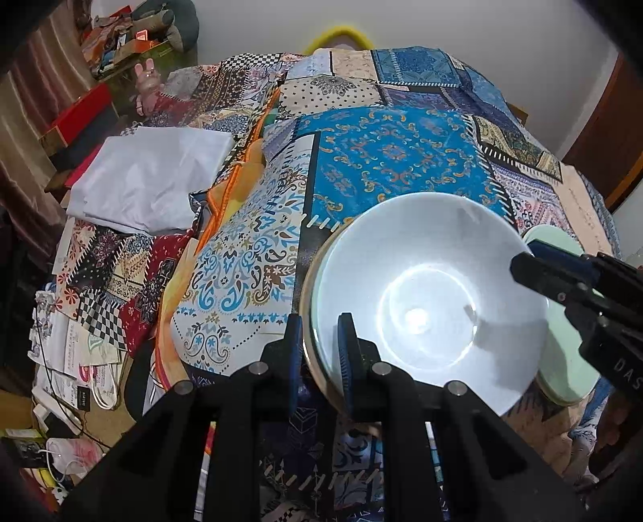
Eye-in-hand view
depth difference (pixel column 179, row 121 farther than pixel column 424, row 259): 40.9cm
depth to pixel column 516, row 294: 12.1cm
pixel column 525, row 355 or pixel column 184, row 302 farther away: pixel column 184, row 302
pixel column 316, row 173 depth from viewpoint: 23.0cm
